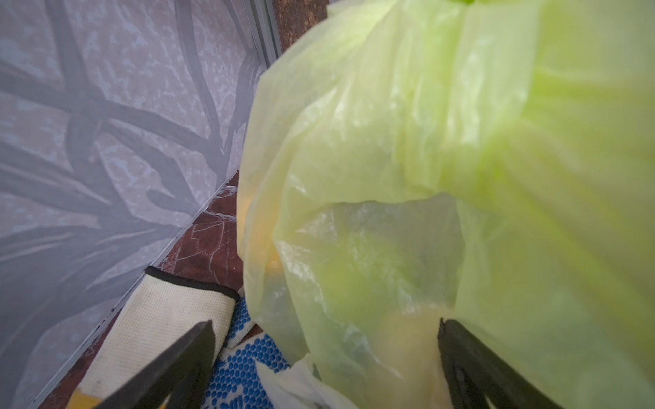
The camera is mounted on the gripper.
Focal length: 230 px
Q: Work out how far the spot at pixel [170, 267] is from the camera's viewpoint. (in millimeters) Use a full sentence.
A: Looking through the camera, the spot at pixel [170, 267] is about 225 mm away.
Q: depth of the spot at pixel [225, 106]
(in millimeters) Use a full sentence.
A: As far as I can tell, the spot at pixel [225, 106] is 368 mm from the camera.
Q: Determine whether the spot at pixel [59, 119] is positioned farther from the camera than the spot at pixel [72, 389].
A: Yes.
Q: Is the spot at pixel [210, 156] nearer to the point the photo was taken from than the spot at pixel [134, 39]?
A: No.
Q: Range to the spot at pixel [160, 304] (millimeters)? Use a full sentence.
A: Along the camera's viewing axis, the spot at pixel [160, 304] is 158 mm out.
